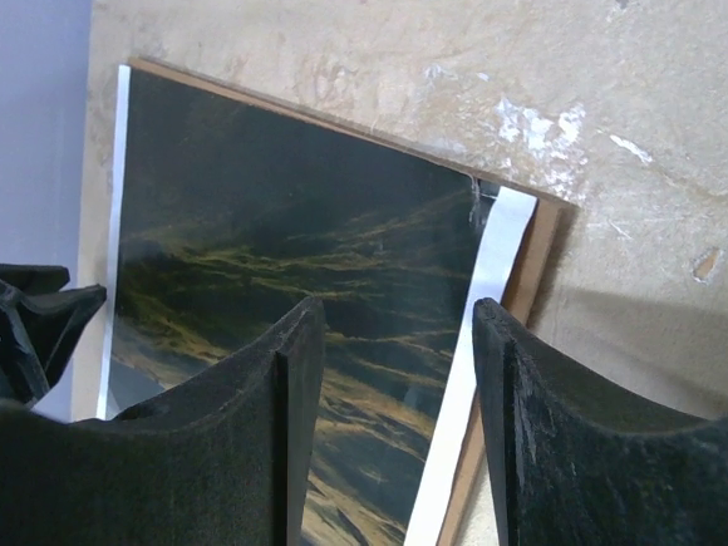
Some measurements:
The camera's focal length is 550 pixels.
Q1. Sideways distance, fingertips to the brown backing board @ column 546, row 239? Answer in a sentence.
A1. The lateral move that lines the hand up with the brown backing board @ column 546, row 239 is 0.043 metres right.

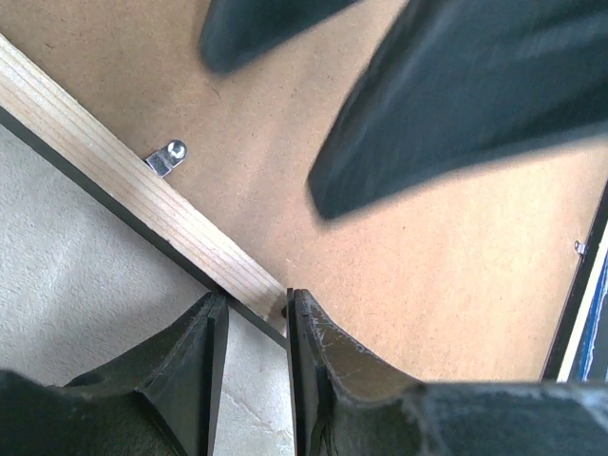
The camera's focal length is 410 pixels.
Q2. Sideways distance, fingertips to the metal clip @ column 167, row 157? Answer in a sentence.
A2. The lateral move that lines the hand up with the metal clip @ column 167, row 157 is 0.029 metres left.

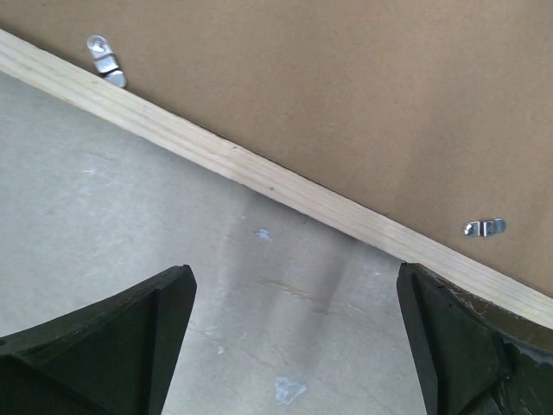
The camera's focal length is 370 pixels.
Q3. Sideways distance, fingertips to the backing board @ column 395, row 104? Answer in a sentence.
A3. The lateral move that lines the hand up with the backing board @ column 395, row 104 is 0.045 metres right.

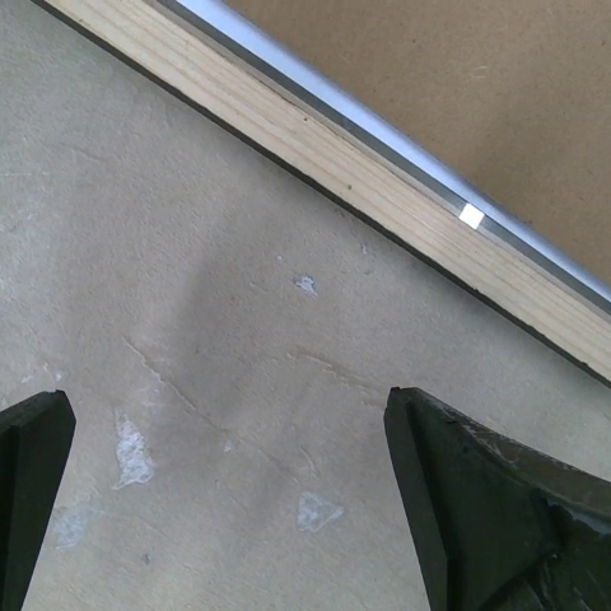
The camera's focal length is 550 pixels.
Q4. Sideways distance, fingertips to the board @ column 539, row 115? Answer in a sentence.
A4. The lateral move that lines the hand up with the board @ column 539, row 115 is 0.095 metres right.

